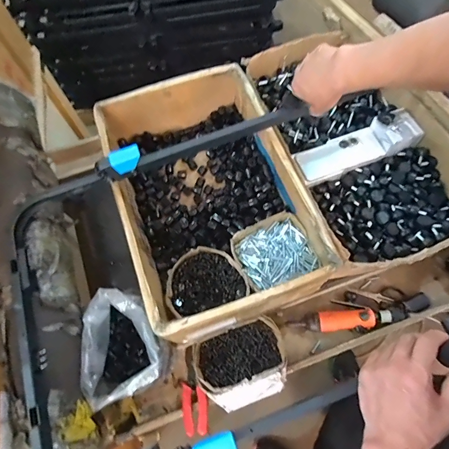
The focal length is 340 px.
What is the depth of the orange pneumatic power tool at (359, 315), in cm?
72.8
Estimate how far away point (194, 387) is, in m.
0.68
